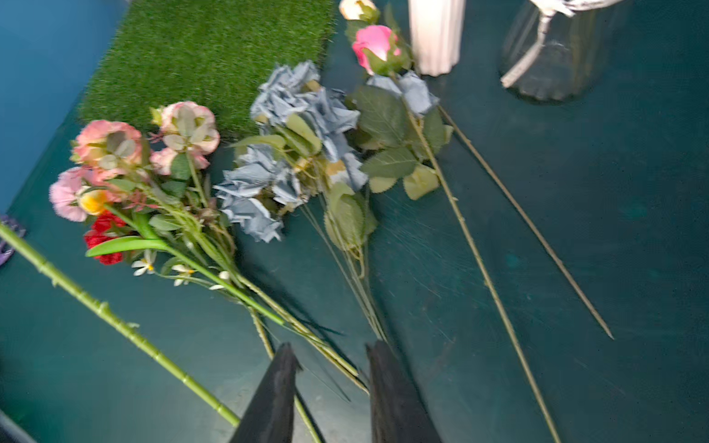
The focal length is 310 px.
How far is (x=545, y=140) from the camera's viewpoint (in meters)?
0.35

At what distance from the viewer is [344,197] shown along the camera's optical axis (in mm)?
331

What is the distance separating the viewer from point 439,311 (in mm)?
318

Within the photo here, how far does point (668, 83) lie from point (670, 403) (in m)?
0.29

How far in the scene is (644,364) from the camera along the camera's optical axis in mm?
279

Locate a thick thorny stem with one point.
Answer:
(77,288)

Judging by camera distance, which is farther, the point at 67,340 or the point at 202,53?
the point at 202,53

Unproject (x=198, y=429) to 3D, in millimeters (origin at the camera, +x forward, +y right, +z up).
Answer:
(327, -166, -203)

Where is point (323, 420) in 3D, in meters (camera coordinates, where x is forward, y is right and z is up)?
(0.308, -0.031, -0.175)

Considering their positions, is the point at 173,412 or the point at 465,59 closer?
the point at 173,412

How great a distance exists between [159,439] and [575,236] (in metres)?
0.47

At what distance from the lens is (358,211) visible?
0.33 metres

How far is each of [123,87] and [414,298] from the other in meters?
0.62

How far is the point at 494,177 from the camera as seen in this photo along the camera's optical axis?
34.7cm

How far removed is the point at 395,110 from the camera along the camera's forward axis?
1.004 ft

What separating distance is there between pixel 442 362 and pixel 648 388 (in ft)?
0.49

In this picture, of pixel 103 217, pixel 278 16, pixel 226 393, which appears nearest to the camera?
pixel 226 393

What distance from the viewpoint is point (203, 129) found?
39.4cm
